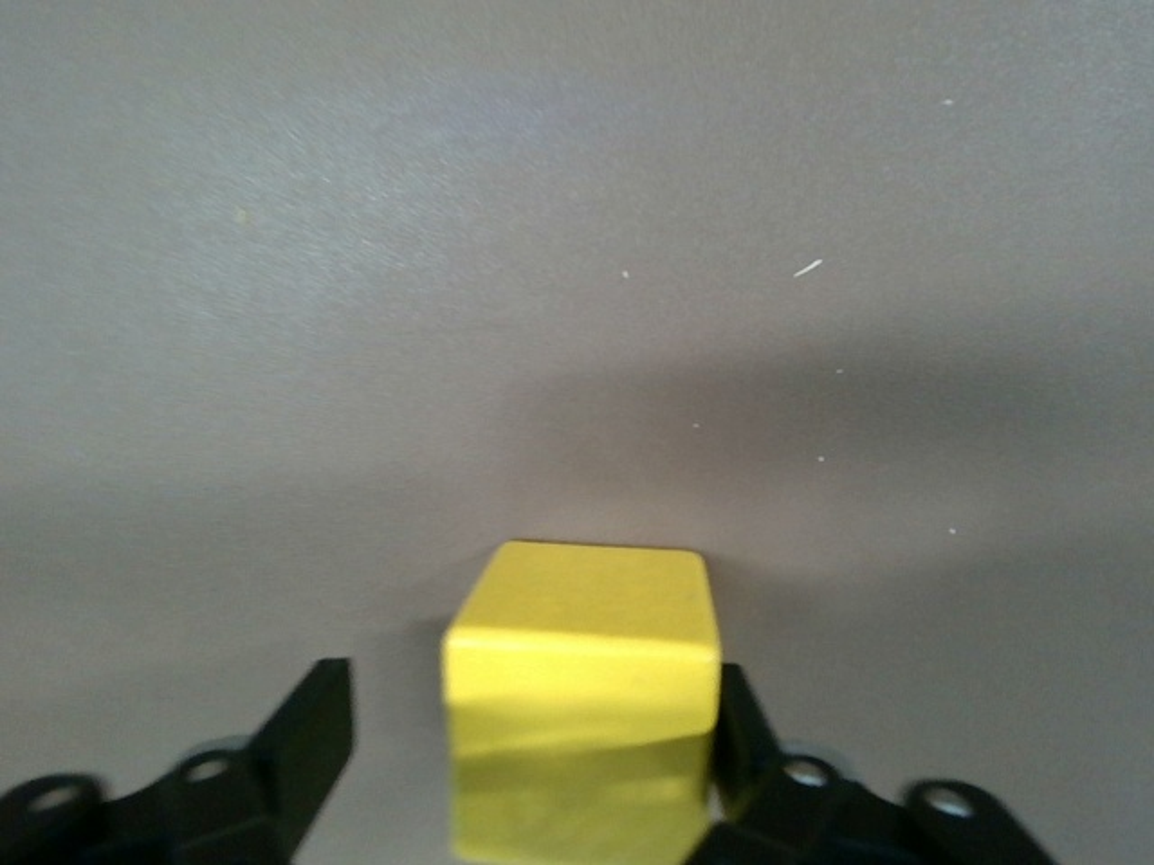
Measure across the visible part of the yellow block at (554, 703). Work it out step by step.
Real span ≈ 4.7 cm
Edge pixels: (447, 701), (717, 707)
Span in pixels = √((717 − 447)² + (707 − 701)²) = 270 px
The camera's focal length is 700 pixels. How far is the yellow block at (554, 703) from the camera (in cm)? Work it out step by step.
Distance from the camera = focal length × real span ÷ span in pixels = 700 × 4.7 ÷ 270 = 12.2 cm
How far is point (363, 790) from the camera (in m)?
0.19
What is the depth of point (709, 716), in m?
0.12
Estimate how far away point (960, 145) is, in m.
0.14
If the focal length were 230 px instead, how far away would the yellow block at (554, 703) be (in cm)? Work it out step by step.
Distance from the camera = focal length × real span ÷ span in pixels = 230 × 4.7 ÷ 270 = 4.0 cm
